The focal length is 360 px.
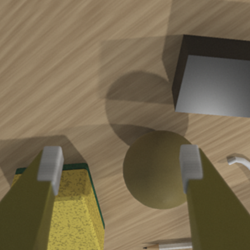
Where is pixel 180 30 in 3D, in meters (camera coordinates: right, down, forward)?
(0.034, -0.057, 0.220)

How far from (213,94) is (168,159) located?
5.1 centimetres

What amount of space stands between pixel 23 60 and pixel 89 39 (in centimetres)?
4.7

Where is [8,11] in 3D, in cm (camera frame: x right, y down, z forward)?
(-6.8, -6.6, 21.4)

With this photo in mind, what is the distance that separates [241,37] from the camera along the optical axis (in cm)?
22.2

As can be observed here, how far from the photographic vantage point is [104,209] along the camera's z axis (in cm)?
34.1

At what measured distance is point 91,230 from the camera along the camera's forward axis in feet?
0.981

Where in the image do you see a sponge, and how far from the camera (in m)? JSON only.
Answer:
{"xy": [75, 216], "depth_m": 0.286}

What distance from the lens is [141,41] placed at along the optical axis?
8.86 inches

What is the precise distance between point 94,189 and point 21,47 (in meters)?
0.142

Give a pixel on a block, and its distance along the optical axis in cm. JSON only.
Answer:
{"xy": [230, 76], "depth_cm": 21.2}

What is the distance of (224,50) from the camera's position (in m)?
0.211

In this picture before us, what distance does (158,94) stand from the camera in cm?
25.2

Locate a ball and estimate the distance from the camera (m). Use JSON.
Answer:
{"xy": [155, 169], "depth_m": 0.234}

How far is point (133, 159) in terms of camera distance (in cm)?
24.4

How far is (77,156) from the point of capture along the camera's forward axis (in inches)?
11.58
